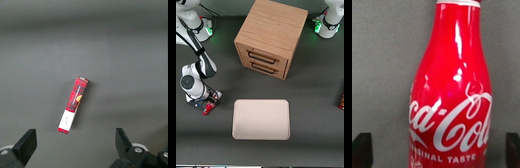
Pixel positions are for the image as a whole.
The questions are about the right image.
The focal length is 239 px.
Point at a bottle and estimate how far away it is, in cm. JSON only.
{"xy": [451, 94], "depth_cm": 12.8}
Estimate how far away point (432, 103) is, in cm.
13.0
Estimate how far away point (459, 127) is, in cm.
12.9
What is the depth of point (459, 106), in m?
0.128
